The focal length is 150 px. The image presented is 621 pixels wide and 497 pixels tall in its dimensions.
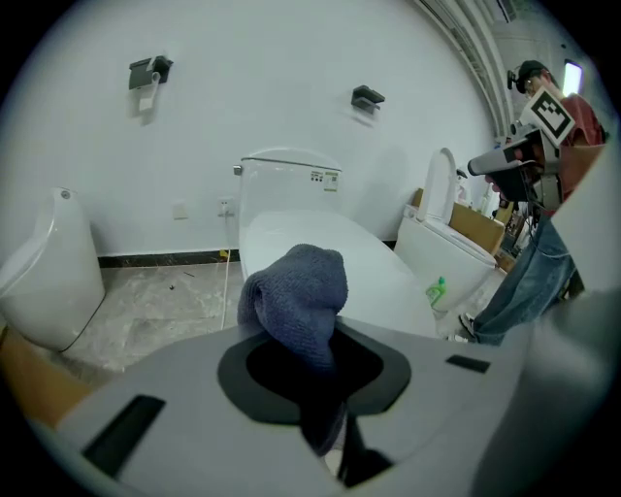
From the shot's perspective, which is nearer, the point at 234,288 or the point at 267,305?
the point at 267,305

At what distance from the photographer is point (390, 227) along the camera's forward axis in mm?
1280

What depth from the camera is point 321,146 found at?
71.3 centimetres

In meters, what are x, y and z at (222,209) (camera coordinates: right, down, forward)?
(-0.469, -0.198, 0.698)

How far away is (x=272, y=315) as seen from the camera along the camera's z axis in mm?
65

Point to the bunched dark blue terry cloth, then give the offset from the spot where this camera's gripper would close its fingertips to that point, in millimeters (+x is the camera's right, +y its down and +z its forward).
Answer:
(297, 297), offset (-15, -28, -40)

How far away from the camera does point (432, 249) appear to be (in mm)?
744

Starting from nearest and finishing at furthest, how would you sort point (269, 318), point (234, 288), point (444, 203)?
point (269, 318)
point (234, 288)
point (444, 203)

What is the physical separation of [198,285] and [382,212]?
4.568 ft

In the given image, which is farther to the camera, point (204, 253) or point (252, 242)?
point (204, 253)

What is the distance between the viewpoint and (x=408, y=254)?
92.0 cm

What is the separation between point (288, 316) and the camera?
0.208 ft

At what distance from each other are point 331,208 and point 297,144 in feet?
1.385

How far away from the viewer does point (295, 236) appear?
319mm

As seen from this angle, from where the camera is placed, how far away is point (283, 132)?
613 mm

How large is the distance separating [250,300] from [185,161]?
32.54 inches

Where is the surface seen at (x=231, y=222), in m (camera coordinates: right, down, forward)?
(-0.446, -0.133, 0.756)

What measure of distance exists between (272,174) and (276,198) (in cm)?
8.1
